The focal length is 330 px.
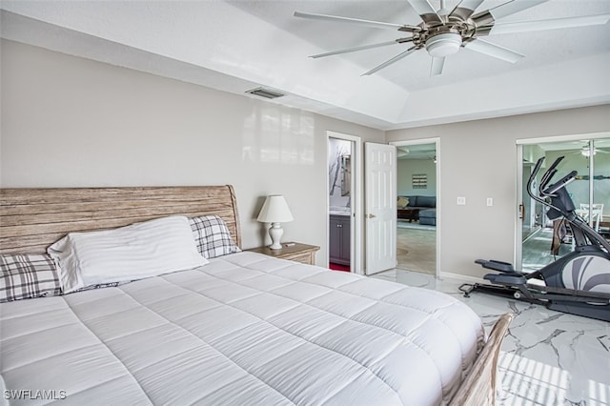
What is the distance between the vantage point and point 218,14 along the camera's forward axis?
2.45 metres

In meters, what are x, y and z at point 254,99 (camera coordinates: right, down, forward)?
(-0.54, -1.12, 3.59)

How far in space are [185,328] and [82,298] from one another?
82 cm

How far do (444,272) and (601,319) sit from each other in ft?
6.34

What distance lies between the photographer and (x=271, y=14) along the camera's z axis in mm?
2582

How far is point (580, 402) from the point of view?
209 cm

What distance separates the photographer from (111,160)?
2572 mm

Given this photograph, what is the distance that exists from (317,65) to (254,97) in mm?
746

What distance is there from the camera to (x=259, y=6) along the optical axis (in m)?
2.46

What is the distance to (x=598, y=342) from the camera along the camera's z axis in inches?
112

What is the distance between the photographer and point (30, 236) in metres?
2.11

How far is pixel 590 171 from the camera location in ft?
13.1

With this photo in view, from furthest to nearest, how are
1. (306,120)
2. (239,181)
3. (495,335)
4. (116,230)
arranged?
(306,120) → (239,181) → (116,230) → (495,335)

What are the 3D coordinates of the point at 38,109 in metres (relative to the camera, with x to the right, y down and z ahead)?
(-1.79, -0.63, 2.23)

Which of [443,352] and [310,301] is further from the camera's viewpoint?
[310,301]

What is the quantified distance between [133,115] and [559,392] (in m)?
3.68

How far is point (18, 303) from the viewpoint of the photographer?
1.71 m

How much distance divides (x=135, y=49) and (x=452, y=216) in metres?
4.51

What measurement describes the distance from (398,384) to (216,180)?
2.66 meters

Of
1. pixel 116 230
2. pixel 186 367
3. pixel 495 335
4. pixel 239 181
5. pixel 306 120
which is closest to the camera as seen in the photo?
pixel 186 367

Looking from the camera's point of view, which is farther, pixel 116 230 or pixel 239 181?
pixel 239 181

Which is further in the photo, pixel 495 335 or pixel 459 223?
pixel 459 223

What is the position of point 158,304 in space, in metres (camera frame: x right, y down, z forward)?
(-0.75, 0.52, 1.70)
